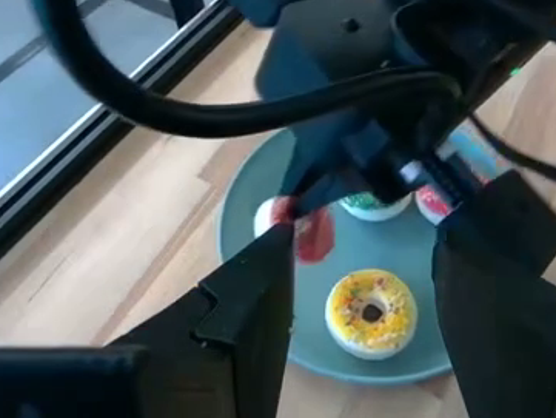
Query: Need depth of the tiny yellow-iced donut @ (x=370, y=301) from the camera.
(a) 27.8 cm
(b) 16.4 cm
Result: a
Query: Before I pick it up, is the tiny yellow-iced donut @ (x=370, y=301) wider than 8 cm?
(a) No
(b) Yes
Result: a
